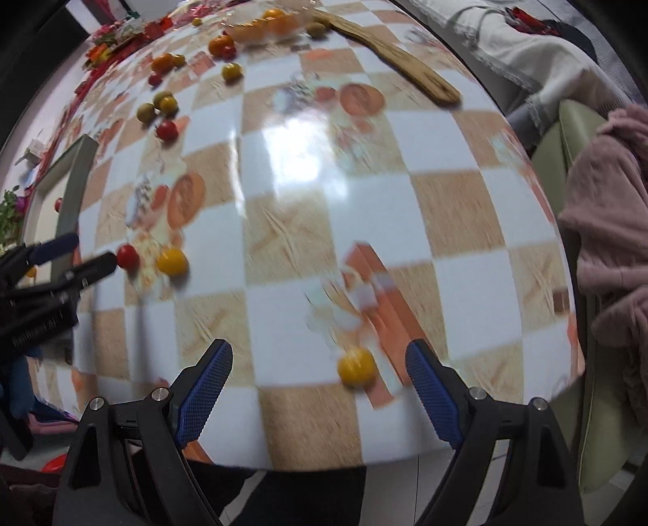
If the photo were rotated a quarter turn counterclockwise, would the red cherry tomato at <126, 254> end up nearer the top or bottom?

bottom

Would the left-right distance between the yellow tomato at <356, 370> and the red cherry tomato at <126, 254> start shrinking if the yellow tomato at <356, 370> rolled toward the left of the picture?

yes

